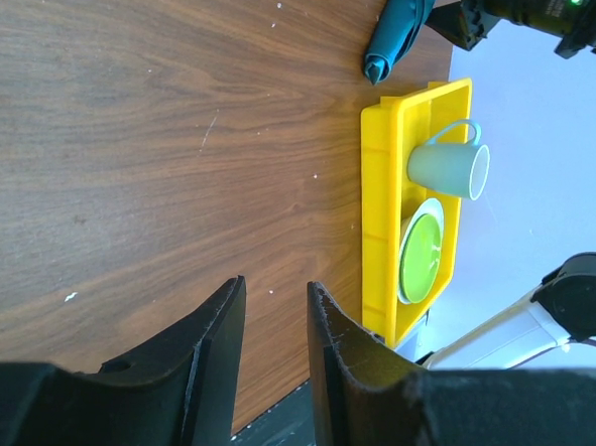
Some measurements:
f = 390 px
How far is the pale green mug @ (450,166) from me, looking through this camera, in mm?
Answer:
It's 581 mm away.
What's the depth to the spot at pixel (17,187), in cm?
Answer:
I'd estimate 23 cm.
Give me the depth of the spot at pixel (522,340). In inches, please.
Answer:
Estimated at 17 in.
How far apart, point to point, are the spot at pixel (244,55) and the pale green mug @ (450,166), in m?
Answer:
Roughly 0.37 m.
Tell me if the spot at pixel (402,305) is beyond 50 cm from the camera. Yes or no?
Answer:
Yes.
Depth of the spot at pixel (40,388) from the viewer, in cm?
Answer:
Somewhere near 3 cm.
